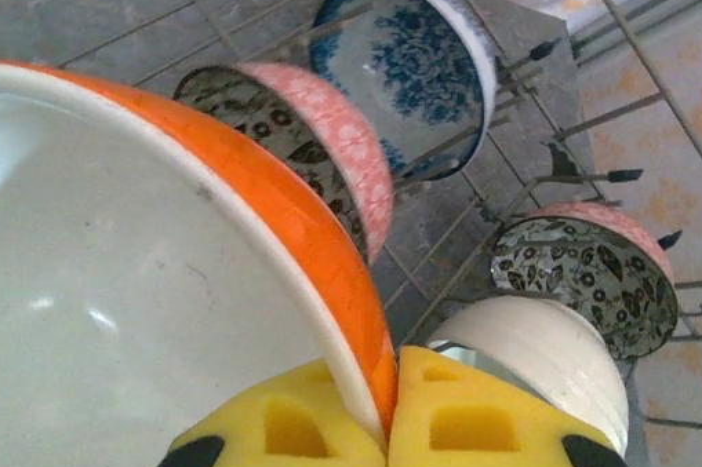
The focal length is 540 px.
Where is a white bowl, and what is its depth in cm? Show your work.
Position in the image: (537, 350)
Edge pixels: (465, 308), (626, 399)
Apparent span = √((626 - 465)² + (399 - 308)²) = 185 px
True span ≈ 9.0 cm
Distance from the camera = focal length × true span / apparent span = 540 × 9.0 / 185 = 26.3 cm
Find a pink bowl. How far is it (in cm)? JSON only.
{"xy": [316, 143], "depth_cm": 19.1}
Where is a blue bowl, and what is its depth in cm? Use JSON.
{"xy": [406, 75], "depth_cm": 33.3}
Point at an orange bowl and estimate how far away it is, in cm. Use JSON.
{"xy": [123, 288], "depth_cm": 12.4}
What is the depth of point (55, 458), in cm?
12.2
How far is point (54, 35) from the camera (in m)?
0.30
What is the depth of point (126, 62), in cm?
31.4
